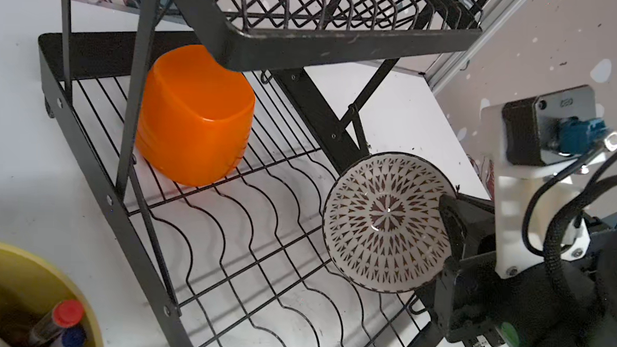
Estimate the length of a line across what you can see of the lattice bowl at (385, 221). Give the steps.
Real size ≈ 11.6 cm
Edges: (384, 152), (389, 292)
Size in pixels = √((389 - 384)² + (292 - 152)²) = 140 px
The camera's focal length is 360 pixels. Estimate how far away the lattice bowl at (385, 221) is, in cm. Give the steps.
Distance = focal length · real size / size in pixels = 360 · 11.6 / 140 = 29.8 cm
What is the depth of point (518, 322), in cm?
19.6
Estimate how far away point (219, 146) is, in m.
0.335
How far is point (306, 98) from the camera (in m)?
0.477
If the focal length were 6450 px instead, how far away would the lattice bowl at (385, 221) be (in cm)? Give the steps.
Distance = focal length · real size / size in pixels = 6450 · 11.6 / 140 = 534.4 cm
